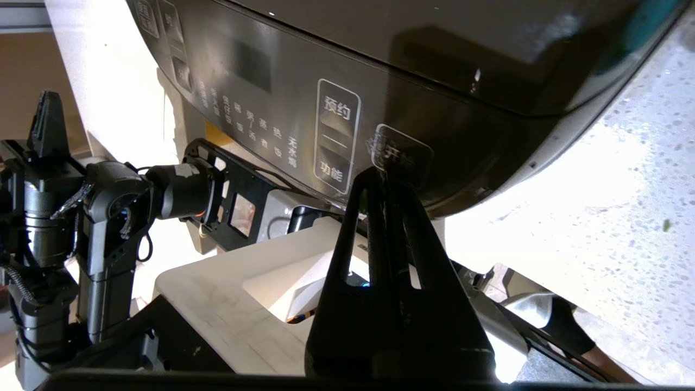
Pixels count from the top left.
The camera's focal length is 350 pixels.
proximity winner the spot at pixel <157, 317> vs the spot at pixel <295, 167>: The spot at pixel <295, 167>
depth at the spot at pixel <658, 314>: 0.265 metres
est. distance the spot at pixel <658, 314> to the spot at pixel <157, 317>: 0.370 metres
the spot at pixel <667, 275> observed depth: 0.253 metres
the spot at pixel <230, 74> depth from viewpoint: 0.153 metres
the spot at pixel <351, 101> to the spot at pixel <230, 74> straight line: 0.069 metres
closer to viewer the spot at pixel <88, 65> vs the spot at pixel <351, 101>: The spot at pixel <351, 101>
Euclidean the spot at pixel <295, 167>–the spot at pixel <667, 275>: 0.283 metres
